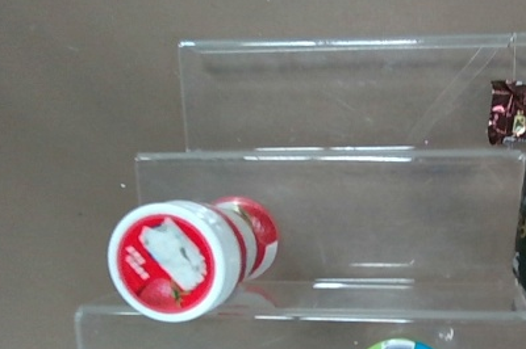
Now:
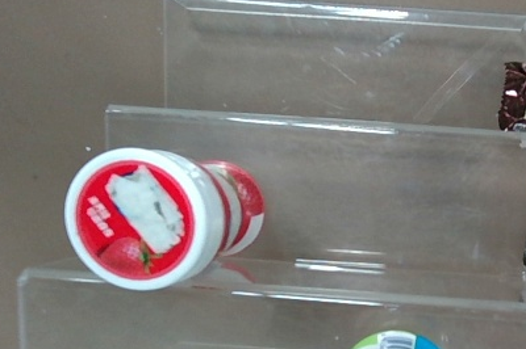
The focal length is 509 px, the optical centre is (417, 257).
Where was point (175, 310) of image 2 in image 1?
[205, 334]
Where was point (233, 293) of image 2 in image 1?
[255, 317]
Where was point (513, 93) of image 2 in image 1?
[501, 109]
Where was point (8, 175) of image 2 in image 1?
[56, 214]
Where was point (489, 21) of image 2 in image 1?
[476, 40]
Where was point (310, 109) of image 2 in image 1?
[317, 136]
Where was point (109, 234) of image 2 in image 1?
[145, 276]
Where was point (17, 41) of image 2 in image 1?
[56, 95]
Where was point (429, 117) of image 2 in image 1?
[426, 135]
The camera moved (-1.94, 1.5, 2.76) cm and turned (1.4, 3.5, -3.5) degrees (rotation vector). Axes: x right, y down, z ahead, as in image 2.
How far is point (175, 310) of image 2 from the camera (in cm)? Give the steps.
Match in image 1: (205, 334)
Lens distortion: small
Corrected for the turn = (205, 334) rotated by (-1.4, -3.5, 3.5) degrees = (162, 335)
Shift in y = 335 - 310 = 25 px
Pixels from centre = 335 - 257 = 78 px
Depth = (focal length * move down - pixels from centre * move ahead) / shift = (509 * 1.5 - 78 * 2.76) / 25 = (763.5 - 215.28) / 25 = 548.22 / 25 = 21.9 cm
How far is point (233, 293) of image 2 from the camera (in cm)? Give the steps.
Match in image 1: (255, 317)
Lens distortion: small
Corrected for the turn = (255, 317) rotated by (-1.4, -3.5, 3.5) degrees = (216, 320)
Shift in y = 320 - 293 = 27 px
Pixels from centre = 320 - 257 = 63 px
Depth = (focal length * move down - pixels from centre * move ahead) / shift = (509 * 1.5 - 63 * 2.76) / 27 = (763.5 - 173.88) / 27 = 589.62 / 27 = 21.8 cm
